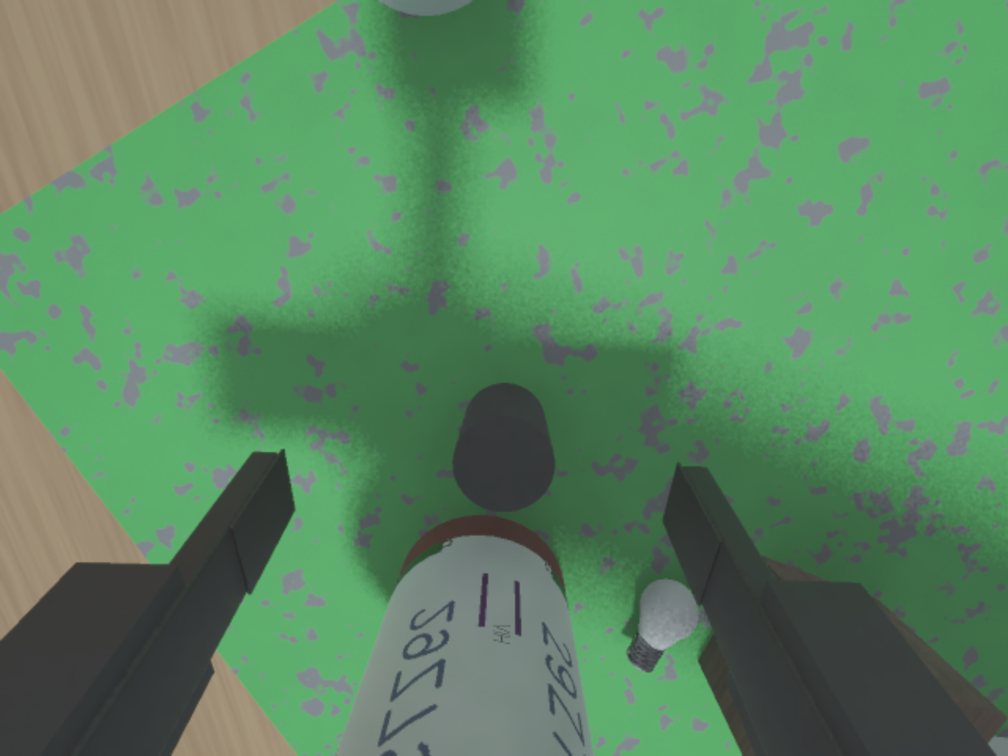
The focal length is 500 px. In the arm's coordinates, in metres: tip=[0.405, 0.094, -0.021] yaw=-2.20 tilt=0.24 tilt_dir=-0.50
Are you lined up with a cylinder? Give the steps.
Cylinder: pixel (504, 449)
Going straight down, the gripper lands at: (485, 460)
Error right in the image ≈ 0.005 m
Error up in the image ≈ 0.004 m
Image right, in the arm's axes = (cos(yaw), sin(yaw)) = (cos(-2.20), sin(-2.20)) = (-0.589, -0.808)
Image up, in the arm's axes = (-sin(yaw), cos(yaw)) = (0.808, -0.589)
Move = error right × image right + error up × image up = 0.005 × (-0.589, -0.808) + 0.004 × (0.808, -0.589) = (0.000, -0.006) m
New position = tip + move = (0.405, 0.094) + (0.000, -0.006) = (0.405, 0.088) m
Distance to move = √(0.000² + (-0.006)²) = 0.006 m
Lined up (within 0.02 m)? 0.006 < 0.02, so yes
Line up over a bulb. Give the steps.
Bulb: pixel (662, 622)
Going straight down, the gripper lands at: (485, 460)
Error right in the image ≈ 0.066 m
Error up in the image ≈ -0.068 m
Image right, in the arm's axes = (cos(yaw), sin(yaw)) = (cos(-2.20), sin(-2.20)) = (-0.589, -0.808)
Image up, in the arm's axes = (-sin(yaw), cos(yaw)) = (0.808, -0.589)
Move = error right × image right + error up × image up = 0.066 × (-0.589, -0.808) + (-0.068) × (0.808, -0.589) = (-0.094, -0.013) m
New position = tip + move = (0.405, 0.094) + (-0.094, -0.013) = (0.311, 0.081) m
Distance to move = √((-0.094)² + (-0.013)²) = 0.095 m
Lined up already (within 0.02 m)? 0.095 ≥ 0.02, so no
